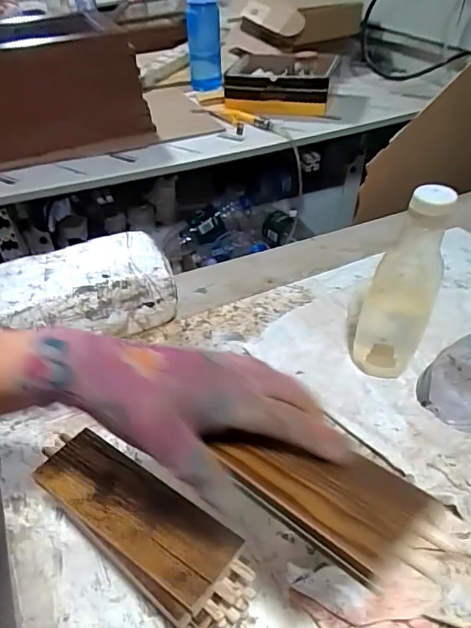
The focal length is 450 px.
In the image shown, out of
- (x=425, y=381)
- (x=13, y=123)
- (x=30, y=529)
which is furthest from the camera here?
(x=13, y=123)

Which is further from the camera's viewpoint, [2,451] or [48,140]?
[48,140]

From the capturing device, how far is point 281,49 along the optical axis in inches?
66.25

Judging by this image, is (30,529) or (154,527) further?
(30,529)

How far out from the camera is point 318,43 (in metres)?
1.644

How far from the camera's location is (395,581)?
1.138 feet

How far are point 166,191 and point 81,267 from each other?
1.147m

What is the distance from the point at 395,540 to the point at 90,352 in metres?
0.188

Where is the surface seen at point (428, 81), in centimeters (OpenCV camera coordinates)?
(54.4, -64.5, 145.6)

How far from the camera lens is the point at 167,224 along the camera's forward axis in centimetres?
174.9

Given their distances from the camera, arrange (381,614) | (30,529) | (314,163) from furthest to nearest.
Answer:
(314,163), (30,529), (381,614)

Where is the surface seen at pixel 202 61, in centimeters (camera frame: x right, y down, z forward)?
(-13.6, -92.8, 188.4)

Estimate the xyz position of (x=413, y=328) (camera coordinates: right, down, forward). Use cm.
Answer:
(21.4, 2.3, 56.6)

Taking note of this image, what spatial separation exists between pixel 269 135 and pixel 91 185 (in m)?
0.508

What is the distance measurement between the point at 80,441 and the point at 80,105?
45.50 inches

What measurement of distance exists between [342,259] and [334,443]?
23.27 inches

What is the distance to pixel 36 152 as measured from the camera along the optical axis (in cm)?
131.0

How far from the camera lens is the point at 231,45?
2.004 metres

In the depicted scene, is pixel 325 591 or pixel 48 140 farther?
pixel 48 140

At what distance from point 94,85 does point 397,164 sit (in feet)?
2.749

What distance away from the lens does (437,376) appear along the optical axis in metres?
0.561

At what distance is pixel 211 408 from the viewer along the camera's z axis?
0.244 meters

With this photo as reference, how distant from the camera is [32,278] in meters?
0.596
